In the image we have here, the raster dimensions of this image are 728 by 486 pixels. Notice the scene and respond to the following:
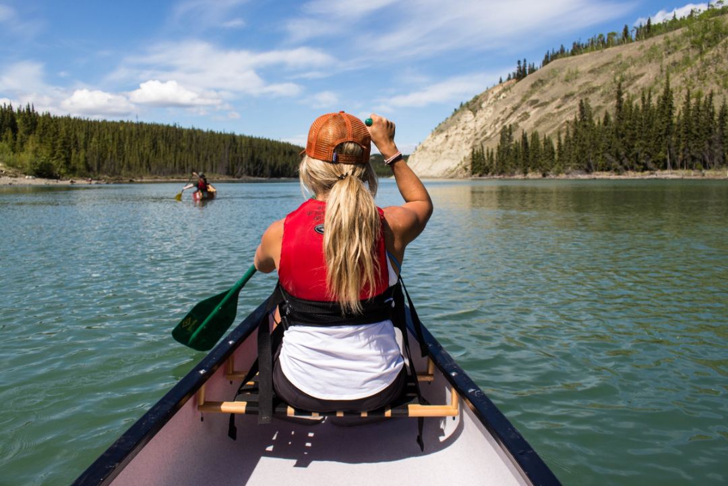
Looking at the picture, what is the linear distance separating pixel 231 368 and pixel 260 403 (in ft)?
3.57

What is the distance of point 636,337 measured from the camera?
7.71 meters

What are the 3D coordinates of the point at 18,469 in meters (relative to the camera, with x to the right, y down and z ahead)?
(-2.93, 1.92, 4.41)

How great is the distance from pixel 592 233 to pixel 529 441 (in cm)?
1647

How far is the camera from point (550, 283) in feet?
37.1

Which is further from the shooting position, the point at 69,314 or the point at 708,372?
the point at 69,314

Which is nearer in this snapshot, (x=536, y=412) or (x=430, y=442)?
(x=430, y=442)

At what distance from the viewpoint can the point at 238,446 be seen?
3.60m

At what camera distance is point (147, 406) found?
5.59 metres

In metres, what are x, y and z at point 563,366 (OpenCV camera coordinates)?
(2.52, 1.57, 6.58)

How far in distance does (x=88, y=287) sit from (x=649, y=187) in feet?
190

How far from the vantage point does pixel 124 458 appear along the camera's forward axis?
2.42 meters

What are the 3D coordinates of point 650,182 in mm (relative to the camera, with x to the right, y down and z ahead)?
(38773, -8155, 70188)

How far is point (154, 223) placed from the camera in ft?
81.4

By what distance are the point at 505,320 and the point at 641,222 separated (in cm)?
1720

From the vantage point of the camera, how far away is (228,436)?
3.63m

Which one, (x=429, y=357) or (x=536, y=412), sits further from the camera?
(x=536, y=412)

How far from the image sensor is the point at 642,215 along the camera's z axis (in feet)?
83.6

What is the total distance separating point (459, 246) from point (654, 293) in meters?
7.35

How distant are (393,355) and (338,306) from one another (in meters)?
0.50

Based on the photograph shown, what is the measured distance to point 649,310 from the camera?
9148 millimetres

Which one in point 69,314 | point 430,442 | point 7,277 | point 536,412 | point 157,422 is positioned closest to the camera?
point 157,422

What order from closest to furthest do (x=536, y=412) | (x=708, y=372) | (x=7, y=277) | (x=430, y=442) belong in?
1. (x=430, y=442)
2. (x=536, y=412)
3. (x=708, y=372)
4. (x=7, y=277)
